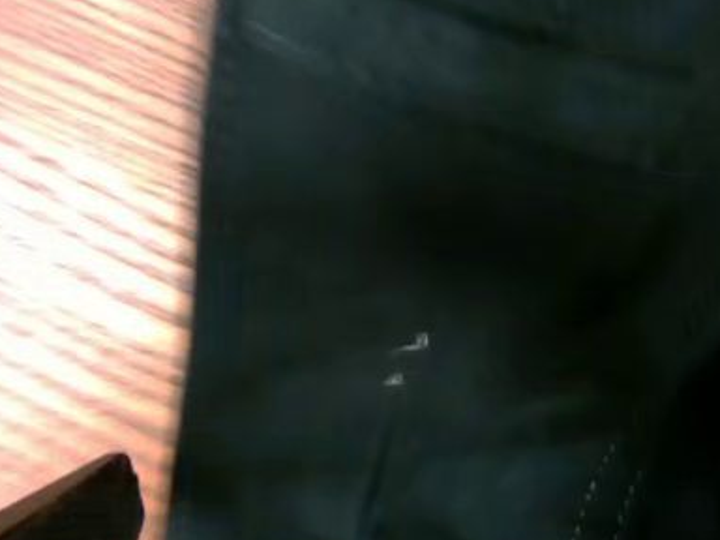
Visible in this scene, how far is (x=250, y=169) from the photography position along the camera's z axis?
112 mm

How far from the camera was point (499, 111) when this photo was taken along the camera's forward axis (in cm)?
10.4

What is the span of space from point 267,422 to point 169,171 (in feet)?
0.178

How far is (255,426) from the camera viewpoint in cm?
13.1

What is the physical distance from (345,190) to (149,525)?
90 mm

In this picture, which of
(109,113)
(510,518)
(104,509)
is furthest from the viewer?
(510,518)

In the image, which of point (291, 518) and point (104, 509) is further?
point (291, 518)

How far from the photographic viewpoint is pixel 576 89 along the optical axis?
0.333 feet

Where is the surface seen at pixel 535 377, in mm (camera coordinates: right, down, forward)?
(36, 22, 120)

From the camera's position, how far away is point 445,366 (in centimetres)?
12.2

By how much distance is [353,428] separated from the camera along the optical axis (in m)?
0.129

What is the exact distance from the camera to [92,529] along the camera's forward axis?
0.088 metres

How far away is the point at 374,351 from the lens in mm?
122

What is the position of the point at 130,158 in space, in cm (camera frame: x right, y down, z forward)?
(-4.0, -2.0, 11.4)

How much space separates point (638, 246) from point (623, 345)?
2.1 centimetres

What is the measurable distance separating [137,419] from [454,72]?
0.095m

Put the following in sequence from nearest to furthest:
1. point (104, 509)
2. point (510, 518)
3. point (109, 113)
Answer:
point (104, 509)
point (109, 113)
point (510, 518)

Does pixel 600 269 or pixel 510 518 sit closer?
pixel 600 269

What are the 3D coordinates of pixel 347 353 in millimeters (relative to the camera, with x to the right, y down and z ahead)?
(-2, 17, 123)

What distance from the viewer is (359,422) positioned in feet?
0.420

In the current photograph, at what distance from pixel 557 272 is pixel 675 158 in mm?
30

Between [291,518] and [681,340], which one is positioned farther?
[291,518]

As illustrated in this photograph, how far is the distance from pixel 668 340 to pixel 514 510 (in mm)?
51
